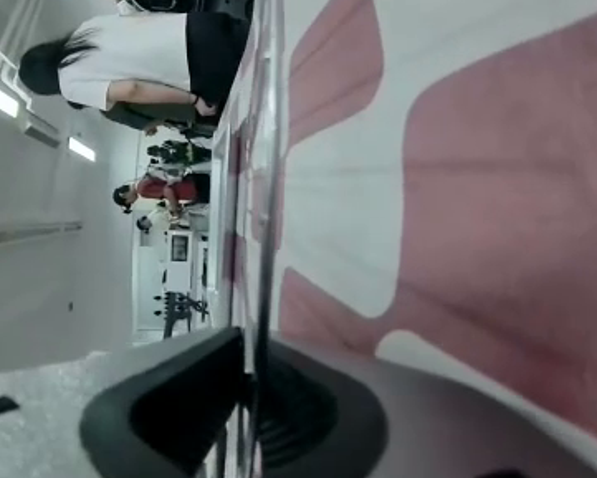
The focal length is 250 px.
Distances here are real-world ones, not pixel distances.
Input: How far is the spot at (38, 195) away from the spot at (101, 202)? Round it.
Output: 178cm
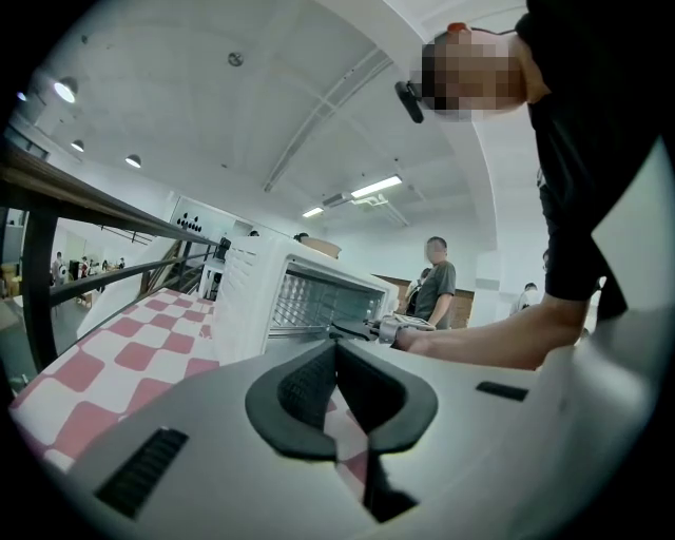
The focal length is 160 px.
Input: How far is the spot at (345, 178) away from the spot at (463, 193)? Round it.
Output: 263cm
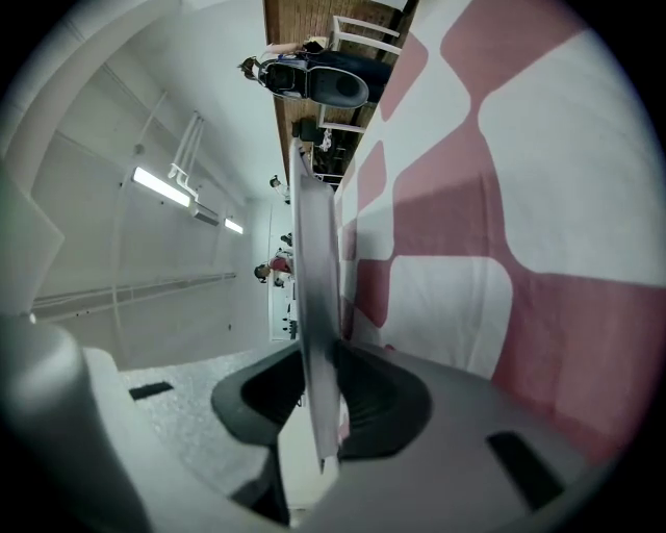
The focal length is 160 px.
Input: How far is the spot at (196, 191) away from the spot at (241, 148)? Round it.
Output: 131cm
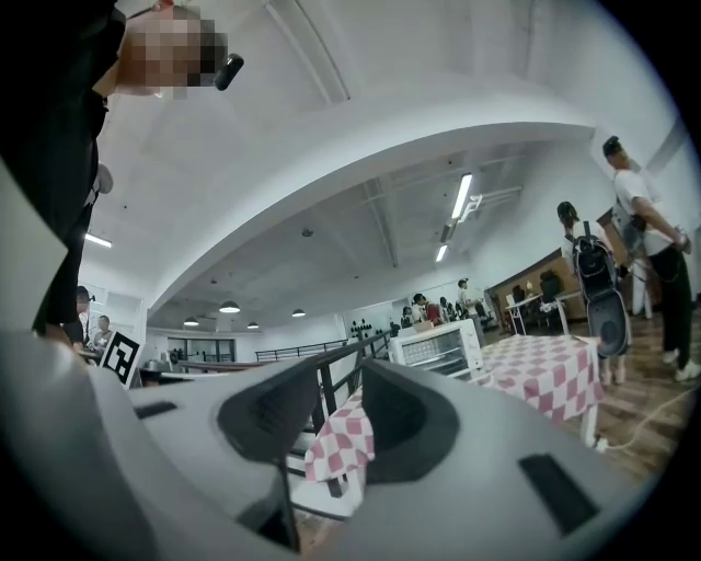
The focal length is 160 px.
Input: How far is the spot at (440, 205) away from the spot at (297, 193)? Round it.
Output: 366cm
